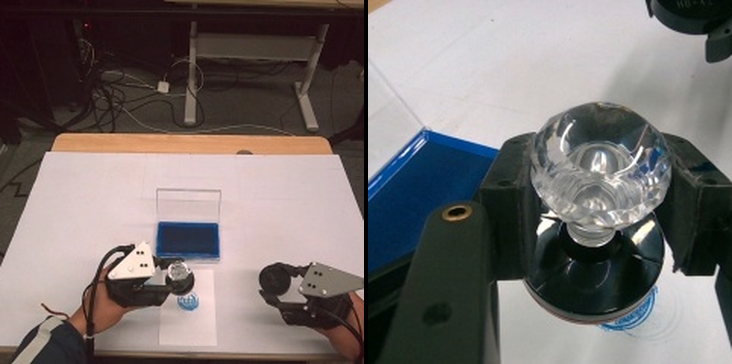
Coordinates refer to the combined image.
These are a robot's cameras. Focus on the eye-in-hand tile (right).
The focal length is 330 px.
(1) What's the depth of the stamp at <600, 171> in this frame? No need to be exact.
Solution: 7 cm
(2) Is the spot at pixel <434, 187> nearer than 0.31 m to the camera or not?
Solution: yes
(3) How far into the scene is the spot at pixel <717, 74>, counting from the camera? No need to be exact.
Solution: 31 cm
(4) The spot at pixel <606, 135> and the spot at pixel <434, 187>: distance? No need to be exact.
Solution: 17 cm
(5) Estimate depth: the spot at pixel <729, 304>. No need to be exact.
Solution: 7 cm
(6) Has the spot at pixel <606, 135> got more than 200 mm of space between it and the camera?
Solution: no
